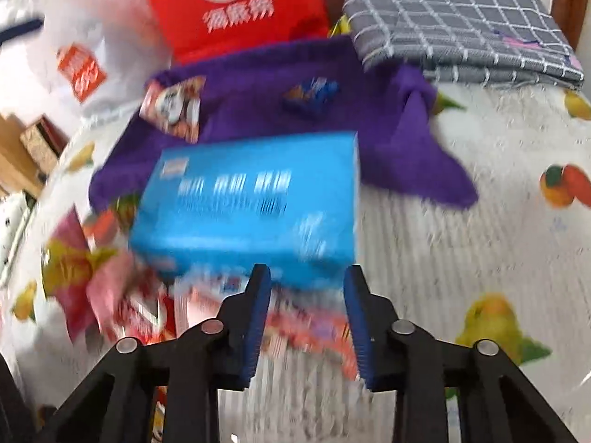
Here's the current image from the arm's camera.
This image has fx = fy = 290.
**Rotate this image 180 degrees: would the blue tissue pack then appear higher than the panda packet at (170, 109)?**
yes

**If both were the same real size, which would look smaller in the photo: the panda packet at (170, 109) or the blue tissue pack?**
the panda packet

**Under the rule 'ignore the panda packet at (170, 109) unless it is the farther of it and the blue tissue pack from the lens', is the panda packet at (170, 109) ignored?**
no

